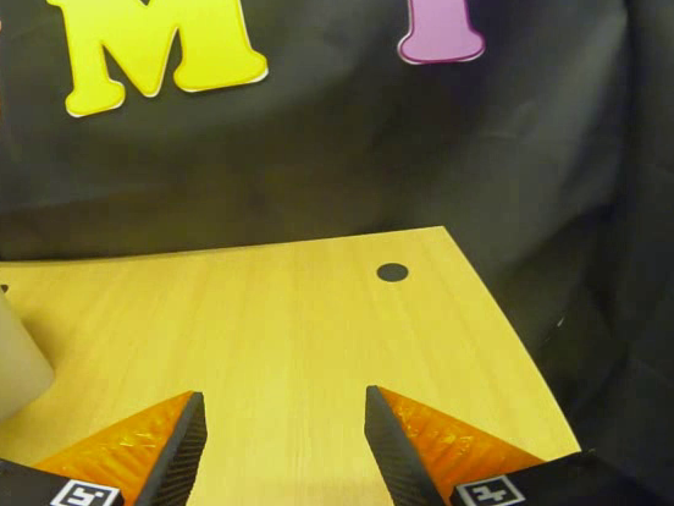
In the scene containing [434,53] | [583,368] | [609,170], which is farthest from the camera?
[583,368]

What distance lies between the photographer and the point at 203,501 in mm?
295

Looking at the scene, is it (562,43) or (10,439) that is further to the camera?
(562,43)

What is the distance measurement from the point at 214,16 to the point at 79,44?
23.3cm

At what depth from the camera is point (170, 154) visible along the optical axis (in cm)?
57.4

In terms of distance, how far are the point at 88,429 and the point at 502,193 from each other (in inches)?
30.40

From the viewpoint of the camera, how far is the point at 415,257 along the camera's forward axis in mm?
676

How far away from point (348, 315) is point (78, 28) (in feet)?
2.202

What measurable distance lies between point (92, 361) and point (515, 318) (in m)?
0.864

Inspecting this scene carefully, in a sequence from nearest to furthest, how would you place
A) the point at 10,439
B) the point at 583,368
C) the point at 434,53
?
the point at 10,439
the point at 434,53
the point at 583,368

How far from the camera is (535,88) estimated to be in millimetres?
548

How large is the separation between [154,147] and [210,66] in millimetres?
179

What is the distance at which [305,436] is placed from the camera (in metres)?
0.376

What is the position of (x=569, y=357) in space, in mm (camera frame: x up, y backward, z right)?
(-293, -791, 570)

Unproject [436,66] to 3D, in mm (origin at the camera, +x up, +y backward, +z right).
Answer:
(321, -526, 164)

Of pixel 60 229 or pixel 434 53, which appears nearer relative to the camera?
pixel 434 53

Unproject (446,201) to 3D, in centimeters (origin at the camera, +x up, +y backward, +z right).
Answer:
(10.4, -68.6, 20.2)

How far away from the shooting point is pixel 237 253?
2.363 ft

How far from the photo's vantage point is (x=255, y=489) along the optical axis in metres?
0.314

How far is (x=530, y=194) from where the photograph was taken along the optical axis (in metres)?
0.666

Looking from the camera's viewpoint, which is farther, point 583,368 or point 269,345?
point 583,368

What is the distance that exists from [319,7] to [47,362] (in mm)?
709

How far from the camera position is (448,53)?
0.510 m
